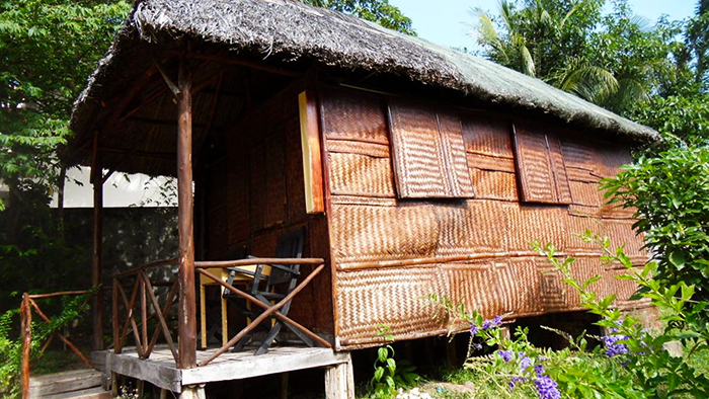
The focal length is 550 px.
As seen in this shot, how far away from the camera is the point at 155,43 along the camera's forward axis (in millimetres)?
3730

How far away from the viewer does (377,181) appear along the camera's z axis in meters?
4.64

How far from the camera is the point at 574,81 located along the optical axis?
15.0m

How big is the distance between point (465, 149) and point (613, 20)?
1342 cm

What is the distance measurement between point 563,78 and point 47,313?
13343 millimetres

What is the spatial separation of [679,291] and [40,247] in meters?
8.26

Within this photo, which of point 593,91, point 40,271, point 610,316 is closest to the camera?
point 610,316

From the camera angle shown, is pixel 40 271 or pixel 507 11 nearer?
pixel 40 271

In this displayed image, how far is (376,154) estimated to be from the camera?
4703 millimetres

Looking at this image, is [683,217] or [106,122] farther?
[106,122]

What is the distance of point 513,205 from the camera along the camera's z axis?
576 centimetres

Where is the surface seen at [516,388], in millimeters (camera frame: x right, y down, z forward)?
(642, 751, 2172)

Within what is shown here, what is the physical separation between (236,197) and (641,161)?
4074 millimetres

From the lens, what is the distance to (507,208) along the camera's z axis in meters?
5.70

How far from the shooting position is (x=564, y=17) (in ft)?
51.8

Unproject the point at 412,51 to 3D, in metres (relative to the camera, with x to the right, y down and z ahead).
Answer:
(0.50, -1.27, 4.69)

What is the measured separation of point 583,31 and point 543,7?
59.0 inches

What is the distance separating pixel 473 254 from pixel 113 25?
6135 millimetres

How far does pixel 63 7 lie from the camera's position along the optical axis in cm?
703

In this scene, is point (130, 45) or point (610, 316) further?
point (130, 45)

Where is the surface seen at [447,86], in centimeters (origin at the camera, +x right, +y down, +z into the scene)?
(81, -98, 476)

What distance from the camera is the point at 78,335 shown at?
8055 millimetres

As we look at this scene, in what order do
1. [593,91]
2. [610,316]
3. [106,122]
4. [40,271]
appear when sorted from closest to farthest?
1. [610,316]
2. [106,122]
3. [40,271]
4. [593,91]
